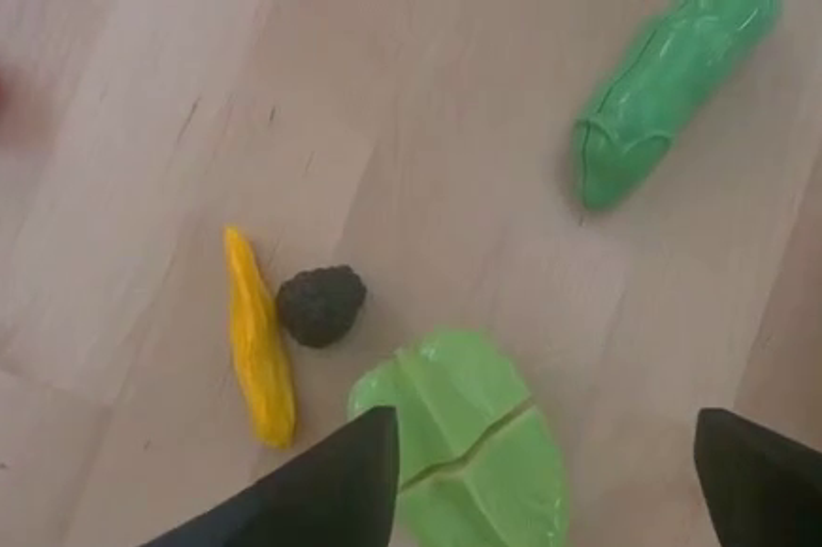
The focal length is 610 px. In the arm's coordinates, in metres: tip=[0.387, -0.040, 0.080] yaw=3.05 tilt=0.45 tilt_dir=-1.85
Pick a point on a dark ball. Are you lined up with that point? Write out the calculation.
Dark ball: at (321, 295)
Going straight down, the gripper lands at: (497, 421)
Offset right in the picture ≈ -0.049 m
Offset up in the picture ≈ 0.036 m
Picture right, in the arm's axes = (cos(yaw), sin(yaw)) = (cos(3.05), sin(3.05)) = (-0.996, 0.091)
Picture up, in the arm's axes = (-sin(yaw), cos(yaw)) = (-0.091, -0.996)
Move = offset right × picture right + offset up × picture up = -0.049 × (-0.996, 0.091) + 0.036 × (-0.091, -0.996) = (0.046, -0.040) m
Goal = tip + move = (0.387, -0.040) + (0.046, -0.040) = (0.433, -0.080) m
Length of the move = √(0.046² + (-0.040)²) = 0.061 m
Lined up (within 0.02 m)? 0.061 ≥ 0.02, so no
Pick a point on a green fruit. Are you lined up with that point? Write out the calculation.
Green fruit: at (481, 508)
Going straight down, the gripper lands at: (497, 421)
Offset right in the picture ≈ -0.004 m
Offset up in the picture ≈ -0.021 m
Picture right, in the arm's axes = (cos(yaw), sin(yaw)) = (cos(3.05), sin(3.05)) = (-0.996, 0.091)
Picture up, in the arm's axes = (-sin(yaw), cos(yaw)) = (-0.091, -0.996)
Move = offset right × picture right + offset up × picture up = -0.004 × (-0.996, 0.091) + (-0.021) × (-0.091, -0.996) = (0.006, 0.021) m
Goal = tip + move = (0.387, -0.040) + (0.006, 0.021) = (0.393, -0.019) m
Length of the move = √(0.006² + 0.021²) = 0.022 m
Lined up (within 0.02 m)? 0.022 ≥ 0.02, so no
